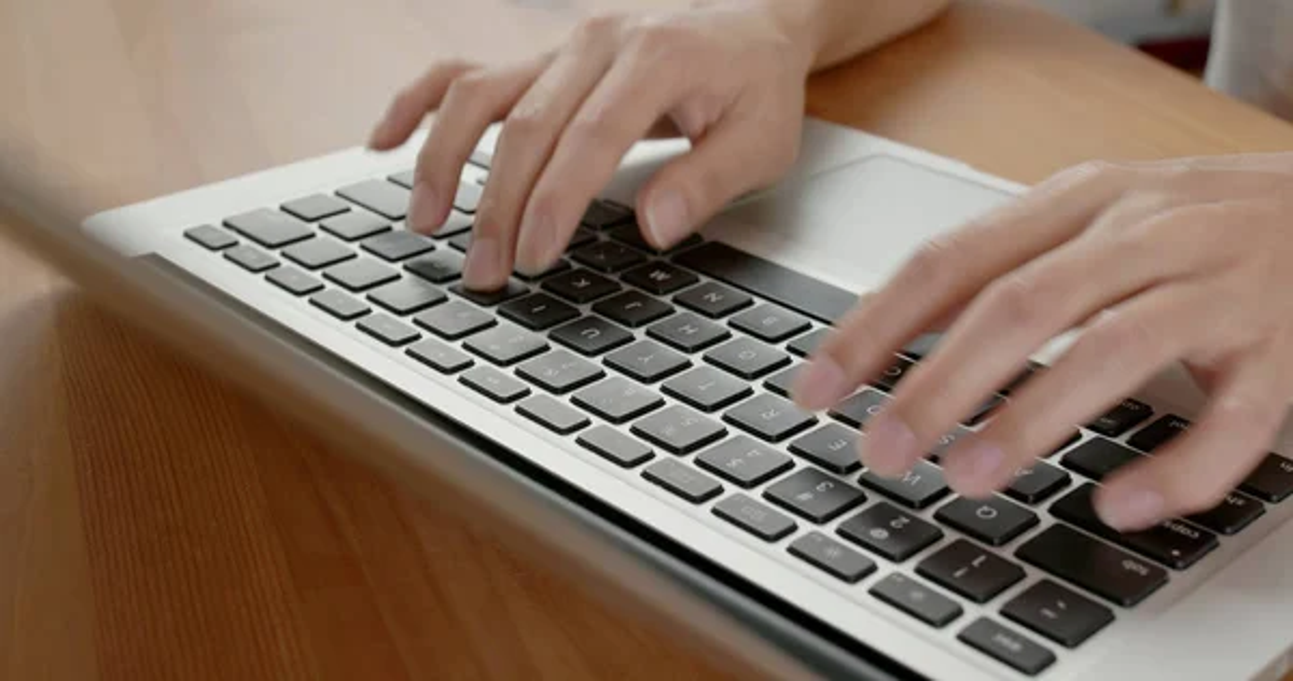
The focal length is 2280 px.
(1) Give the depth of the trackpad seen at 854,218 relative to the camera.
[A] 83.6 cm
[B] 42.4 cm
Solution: [A]
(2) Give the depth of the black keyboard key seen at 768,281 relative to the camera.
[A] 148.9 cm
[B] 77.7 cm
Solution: [B]
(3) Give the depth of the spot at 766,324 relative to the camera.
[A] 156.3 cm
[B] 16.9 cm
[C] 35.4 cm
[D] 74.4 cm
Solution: [D]
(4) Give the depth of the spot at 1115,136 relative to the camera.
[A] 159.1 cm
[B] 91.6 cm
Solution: [B]
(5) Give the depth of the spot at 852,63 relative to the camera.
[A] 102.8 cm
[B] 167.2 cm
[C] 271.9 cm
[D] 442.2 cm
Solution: [A]
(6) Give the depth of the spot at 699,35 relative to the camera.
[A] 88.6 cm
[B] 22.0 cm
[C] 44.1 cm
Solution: [A]
